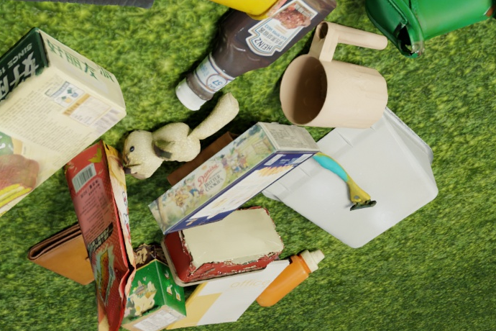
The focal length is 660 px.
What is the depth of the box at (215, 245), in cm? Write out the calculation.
Opposite edges: (170, 268), (276, 230)
Physical size ≈ 16.8 cm
Apparent size = √((276 - 170)² + (268 - 230)²) = 113 px
Depth = focal length · physical size / apparent size = 660 · 16.8 / 113 = 98.1 cm
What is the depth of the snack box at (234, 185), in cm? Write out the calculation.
Opposite edges: (161, 229), (305, 129)
Physical size ≈ 22.6 cm
Apparent size = √((305 - 161)² + (229 - 129)²) = 175 px
Depth = focal length · physical size / apparent size = 660 · 22.6 / 175 = 85.2 cm
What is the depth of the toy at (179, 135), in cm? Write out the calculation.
Opposite edges: (121, 158), (239, 110)
Physical size ≈ 15.2 cm
Apparent size = √((239 - 121)² + (158 - 110)²) = 127 px
Depth = focal length · physical size / apparent size = 660 · 15.2 / 127 = 79.0 cm
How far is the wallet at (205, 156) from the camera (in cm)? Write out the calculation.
Opposite edges: (168, 182), (232, 134)
Physical size ≈ 10.3 cm
Apparent size = √((232 - 168)² + (182 - 134)²) = 80 px
Depth = focal length · physical size / apparent size = 660 · 10.3 / 80 = 85.0 cm
